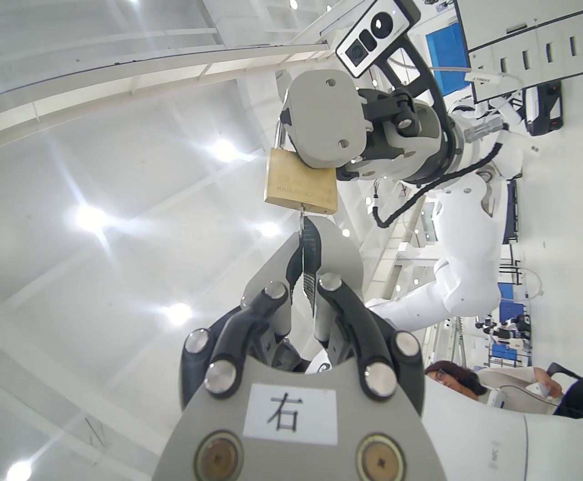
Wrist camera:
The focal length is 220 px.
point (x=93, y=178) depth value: 2.30 metres.
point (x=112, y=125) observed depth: 2.40 metres.
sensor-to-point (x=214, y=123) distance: 3.21 metres.
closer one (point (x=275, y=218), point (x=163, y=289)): Point (x=163, y=289).
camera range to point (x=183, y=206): 2.94 metres.
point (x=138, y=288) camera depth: 2.60 metres.
